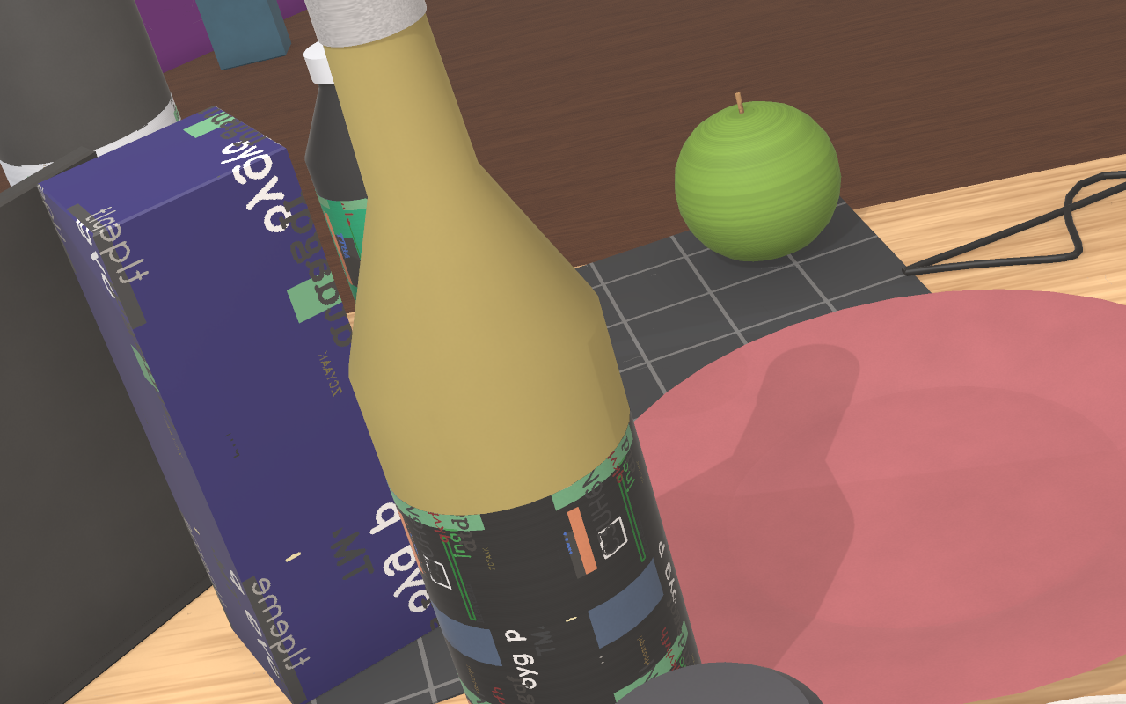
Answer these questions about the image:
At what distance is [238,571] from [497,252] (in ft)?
0.75

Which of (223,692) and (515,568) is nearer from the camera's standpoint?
(515,568)

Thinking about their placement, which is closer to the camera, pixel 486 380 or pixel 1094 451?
pixel 486 380

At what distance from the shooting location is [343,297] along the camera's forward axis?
2894 mm

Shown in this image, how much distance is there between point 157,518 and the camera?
0.75m

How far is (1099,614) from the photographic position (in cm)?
61.2

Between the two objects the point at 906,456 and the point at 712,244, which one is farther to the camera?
the point at 712,244

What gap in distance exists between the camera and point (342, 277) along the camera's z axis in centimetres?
296.0

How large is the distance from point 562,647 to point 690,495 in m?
0.21

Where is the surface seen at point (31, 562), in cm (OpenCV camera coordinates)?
(-20.8, 8.2, 70.6)

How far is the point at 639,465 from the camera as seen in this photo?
21.17 inches

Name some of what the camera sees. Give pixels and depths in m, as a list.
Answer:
- plate [905, 496]: 0.710 m

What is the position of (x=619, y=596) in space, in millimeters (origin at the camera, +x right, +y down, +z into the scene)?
(17, 72, 534)

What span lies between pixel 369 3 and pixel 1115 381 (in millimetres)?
397

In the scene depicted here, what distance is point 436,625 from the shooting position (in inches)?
28.33

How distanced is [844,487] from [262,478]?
23.2cm

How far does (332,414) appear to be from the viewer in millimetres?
665

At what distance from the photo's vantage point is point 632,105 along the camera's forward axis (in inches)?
128.85
